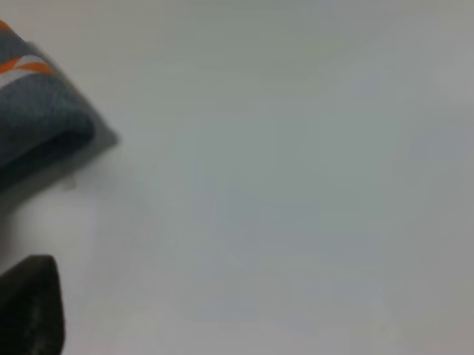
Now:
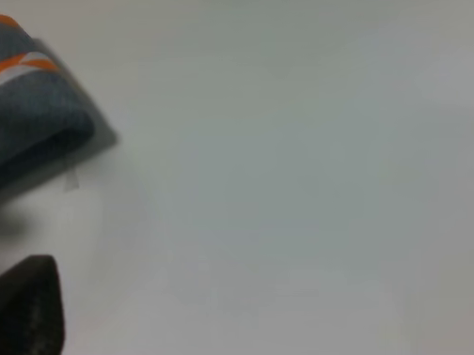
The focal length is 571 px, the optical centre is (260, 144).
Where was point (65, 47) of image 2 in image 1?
[63, 48]
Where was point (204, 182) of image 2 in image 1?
[204, 183]
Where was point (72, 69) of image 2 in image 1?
[71, 71]
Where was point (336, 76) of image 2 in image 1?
[335, 76]
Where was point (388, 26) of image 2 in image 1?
[387, 26]
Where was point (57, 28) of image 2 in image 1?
[55, 29]
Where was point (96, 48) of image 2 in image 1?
[94, 49]
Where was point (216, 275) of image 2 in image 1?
[217, 277]
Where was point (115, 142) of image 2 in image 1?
[115, 143]
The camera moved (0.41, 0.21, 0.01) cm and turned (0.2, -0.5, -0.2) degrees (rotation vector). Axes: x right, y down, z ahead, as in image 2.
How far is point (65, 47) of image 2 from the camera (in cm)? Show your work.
Same point in image 1: (63, 48)
Lens distortion: small
Without the rotation = (63, 48) rotated by (-0.2, 0.5, 0.2) degrees = (69, 50)
Parallax in x = 69 − 65 = 4 px, too small to triangulate
Estimated depth ≈ 56.9 cm
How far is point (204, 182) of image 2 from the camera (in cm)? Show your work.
Same point in image 1: (204, 183)
Lens distortion: small
Without the rotation = (204, 183) rotated by (-0.2, 0.5, 0.2) degrees = (209, 185)
Parallax in x = 209 − 204 = 5 px, too small to triangulate
Estimated depth ≈ 45.9 cm
